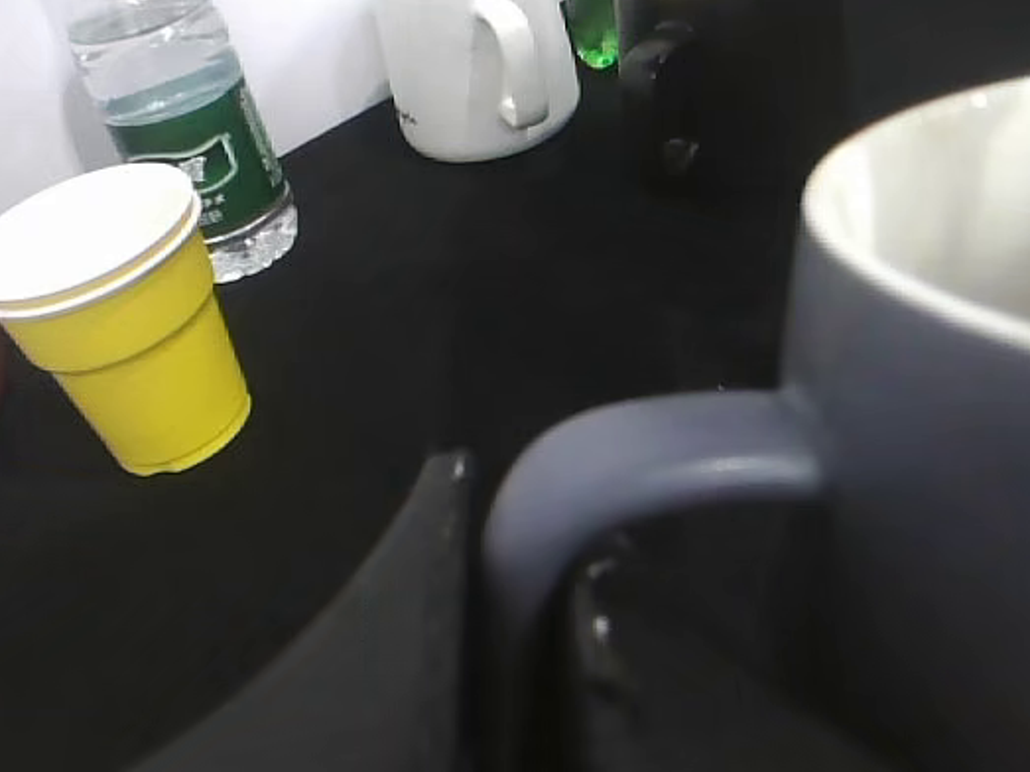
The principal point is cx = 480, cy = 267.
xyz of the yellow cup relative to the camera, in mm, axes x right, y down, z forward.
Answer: (-103, 15, 277)
